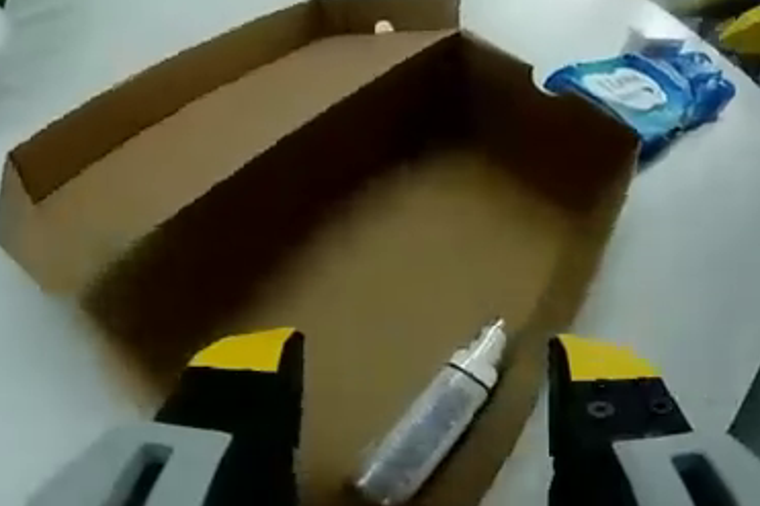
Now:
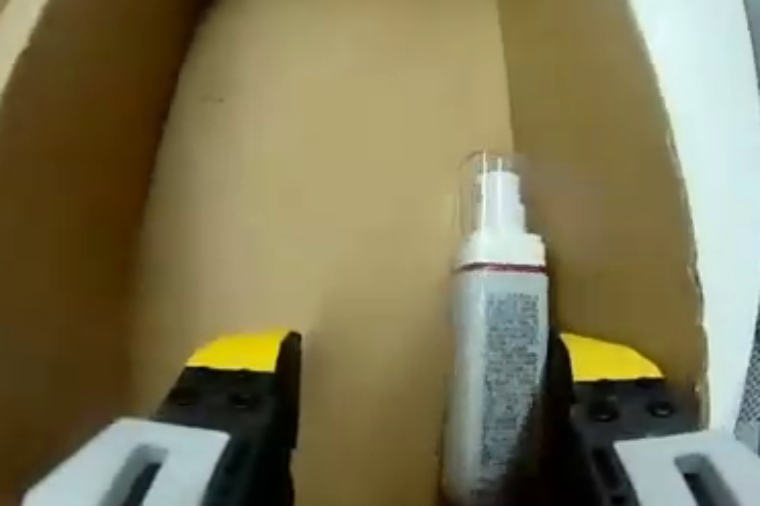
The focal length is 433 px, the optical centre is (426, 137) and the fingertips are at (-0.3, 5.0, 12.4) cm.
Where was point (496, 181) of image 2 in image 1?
[491, 332]
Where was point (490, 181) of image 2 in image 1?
[488, 331]
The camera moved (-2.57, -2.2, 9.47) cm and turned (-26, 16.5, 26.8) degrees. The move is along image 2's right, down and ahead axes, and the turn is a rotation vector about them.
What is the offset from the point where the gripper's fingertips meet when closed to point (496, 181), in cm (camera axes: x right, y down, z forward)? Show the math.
Match in image 1: (491, 332)
Lens distortion: too large to triangulate
Estimated depth ≈ 14.1 cm
Right of the camera = (x - centre x) * depth / focal length = (496 - 426) * 14.1 / 433 = 2.3 cm
Down from the camera = (y - centre y) * depth / focal length = (181 - 137) * 14.1 / 433 = 1.4 cm
From the fingertips = (right, down, depth) - fingertips = (2.3, 1.4, 14.1) - (-0.3, 5.0, 12.4) = (2.6, -3.6, 1.7) cm
Between the fingers? no
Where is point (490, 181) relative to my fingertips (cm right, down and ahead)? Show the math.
Match in image 1: (488, 331)
Lens distortion: too large to triangulate
Estimated depth ≈ 14.1 cm
Right of the camera = (x - centre x) * depth / focal length = (490 - 426) * 14.1 / 433 = 2.1 cm
Down from the camera = (y - centre y) * depth / focal length = (181 - 137) * 14.1 / 433 = 1.4 cm
From the fingertips = (right, down, depth) - fingertips = (2.1, 1.4, 14.1) - (-0.3, 5.0, 12.4) = (2.4, -3.6, 1.7) cm
Between the fingers? no
